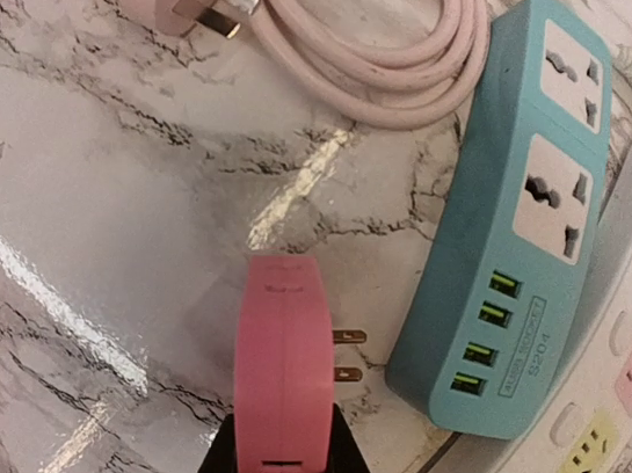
tool-frame up/down offset to the pink plug at (284, 372) (cm; count down as positive)	-4
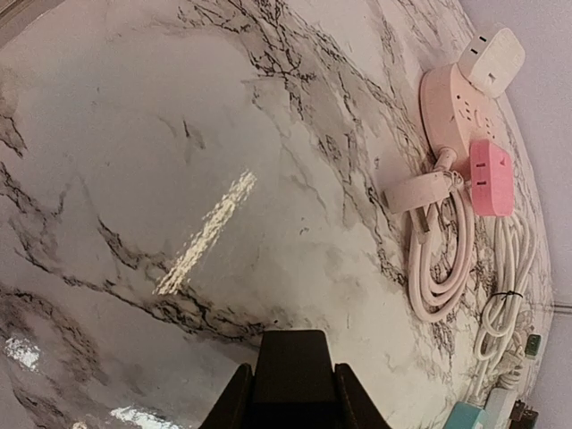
tool-frame up/down offset to the white adapter at (492, 60) (cm; use signs: + is down)	-13
